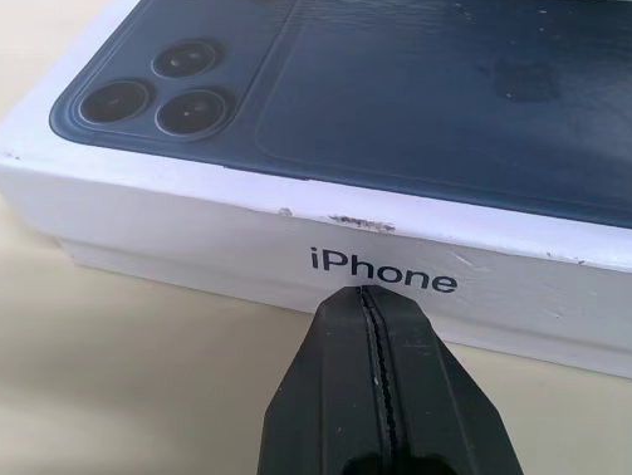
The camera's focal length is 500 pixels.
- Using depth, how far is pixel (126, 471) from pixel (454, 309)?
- 78 millimetres
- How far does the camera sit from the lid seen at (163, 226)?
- 103 millimetres
